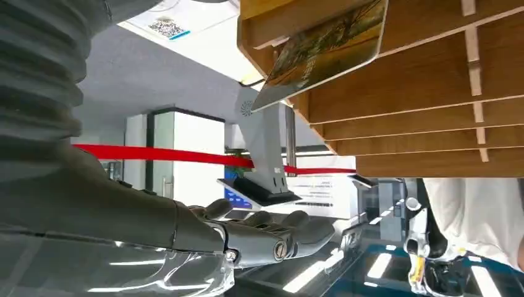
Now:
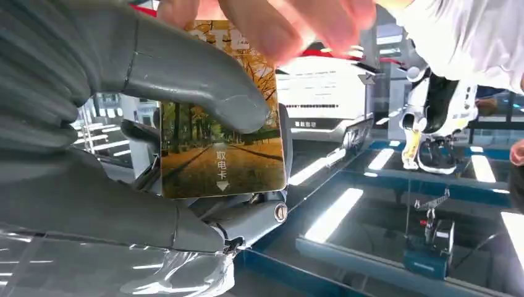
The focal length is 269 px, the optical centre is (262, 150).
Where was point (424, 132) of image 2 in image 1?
[428, 257]
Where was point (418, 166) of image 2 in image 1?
[426, 291]
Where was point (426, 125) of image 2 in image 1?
[429, 252]
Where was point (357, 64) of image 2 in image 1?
[352, 176]
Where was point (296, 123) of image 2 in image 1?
hidden
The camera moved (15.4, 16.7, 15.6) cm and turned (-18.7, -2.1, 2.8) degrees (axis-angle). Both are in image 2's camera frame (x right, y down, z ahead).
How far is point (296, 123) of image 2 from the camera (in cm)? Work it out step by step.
Match in image 1: hidden, so can't triangulate
Estimated depth ~ 726.9 cm
